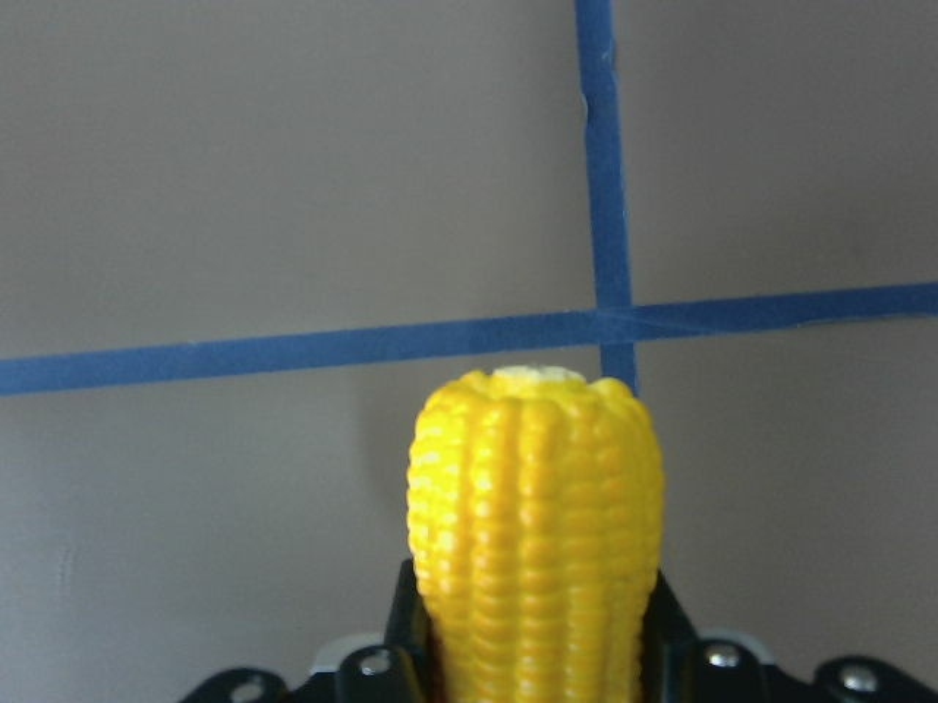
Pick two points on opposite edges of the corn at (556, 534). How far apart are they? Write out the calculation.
Real size ≈ 4.8 cm
Endpoints: (409, 534), (660, 534)
Size in pixels = 660 - 409 = 251 px
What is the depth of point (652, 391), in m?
0.190
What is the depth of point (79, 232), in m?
0.182
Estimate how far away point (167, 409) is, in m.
0.186
